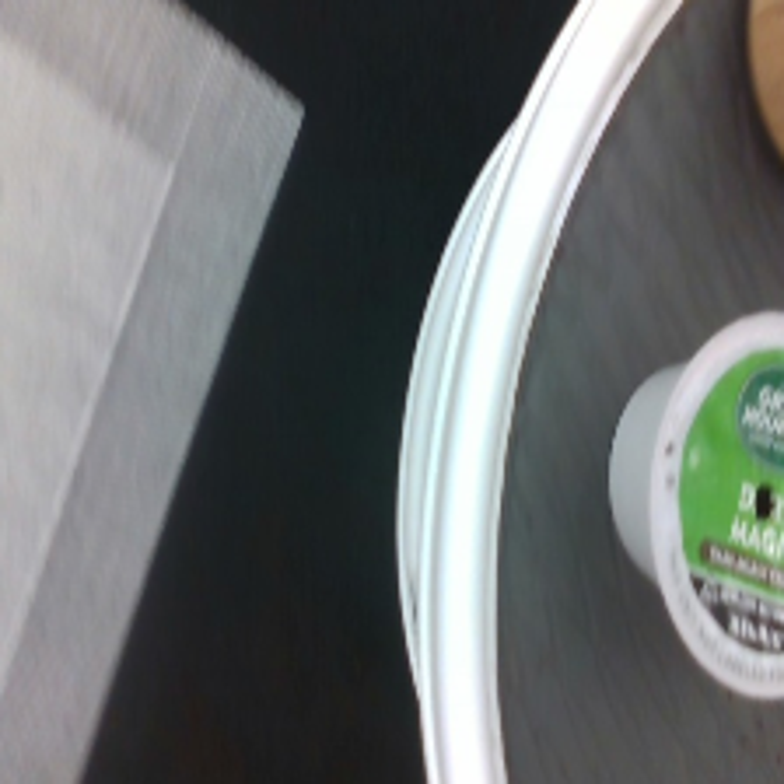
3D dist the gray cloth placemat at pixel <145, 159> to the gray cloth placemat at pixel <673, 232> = 25.0 centimetres
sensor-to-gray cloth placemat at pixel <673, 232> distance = 22.2 centimetres
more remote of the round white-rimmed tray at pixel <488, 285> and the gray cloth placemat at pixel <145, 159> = the gray cloth placemat
